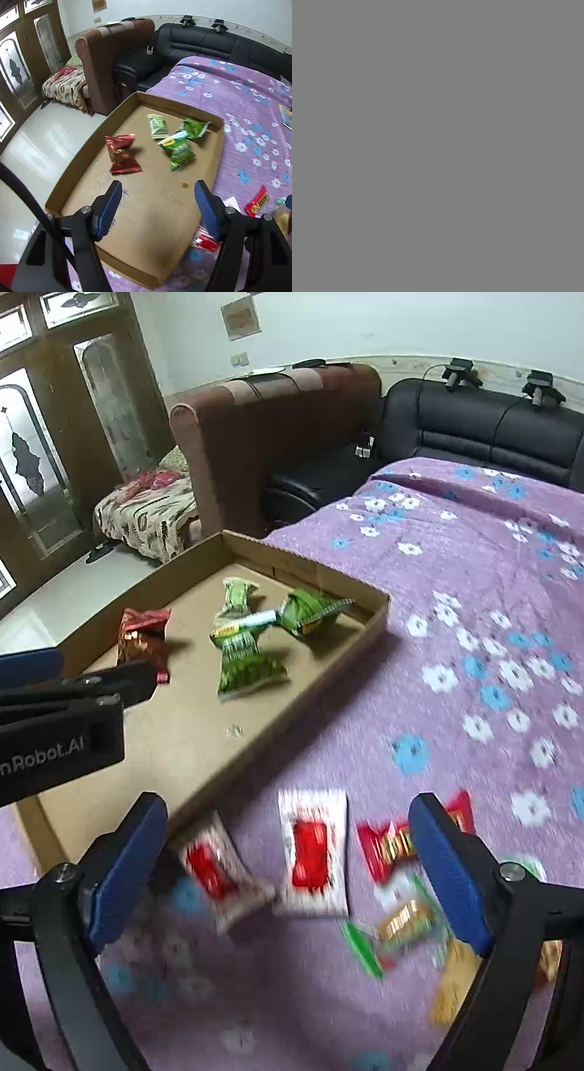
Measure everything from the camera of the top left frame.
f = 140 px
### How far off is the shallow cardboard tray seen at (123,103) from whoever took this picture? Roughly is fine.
Approximately 11 inches

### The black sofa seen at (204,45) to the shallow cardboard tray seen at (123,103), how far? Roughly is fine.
Approximately 49 inches

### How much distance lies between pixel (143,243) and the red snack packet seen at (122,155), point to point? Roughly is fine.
Approximately 5 inches

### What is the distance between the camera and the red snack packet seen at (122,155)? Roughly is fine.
Approximately 8 inches

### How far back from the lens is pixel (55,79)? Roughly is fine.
Approximately 63 inches

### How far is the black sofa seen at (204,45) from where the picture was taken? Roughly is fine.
Approximately 37 inches

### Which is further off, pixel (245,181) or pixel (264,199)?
Pixel (245,181)

